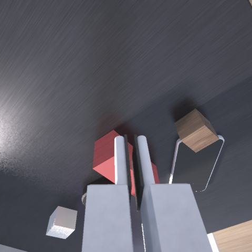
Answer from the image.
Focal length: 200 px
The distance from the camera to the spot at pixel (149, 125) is 30.3 centimeters.
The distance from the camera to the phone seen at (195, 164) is 35.5 centimeters.
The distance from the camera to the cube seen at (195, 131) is 26.6 centimeters.
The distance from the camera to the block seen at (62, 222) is 42.4 centimeters.
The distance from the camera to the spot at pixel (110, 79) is 25.1 centimeters.
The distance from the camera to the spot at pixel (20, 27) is 20.5 centimeters.
